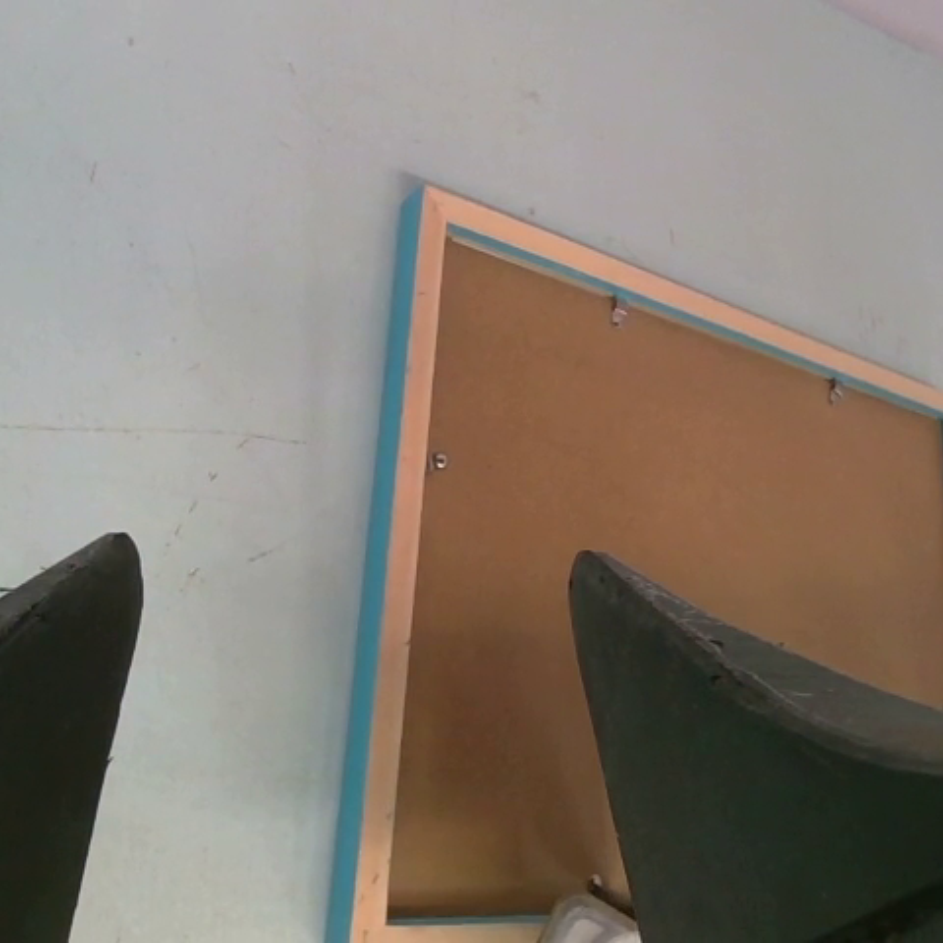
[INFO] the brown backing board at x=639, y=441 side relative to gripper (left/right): Right
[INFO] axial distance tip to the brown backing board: 0.215 metres
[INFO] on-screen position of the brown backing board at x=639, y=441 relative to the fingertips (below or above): Above
